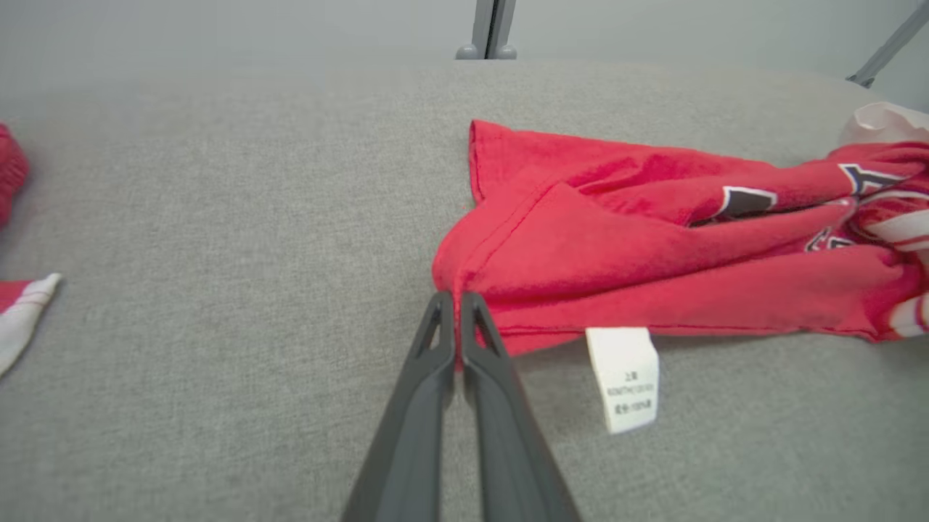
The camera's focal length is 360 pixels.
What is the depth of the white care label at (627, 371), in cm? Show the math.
True size: about 3.1 cm
Opposite edges: (617, 328), (640, 426)
Size in the image = sqrt((640 - 617)^2 + (426 - 328)^2) = 101 px
Depth = focal length * true size / size in the image = 360 * 3.1 / 101 = 11.0 cm
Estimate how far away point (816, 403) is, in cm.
16.8
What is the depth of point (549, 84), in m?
0.31
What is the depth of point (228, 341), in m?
0.15
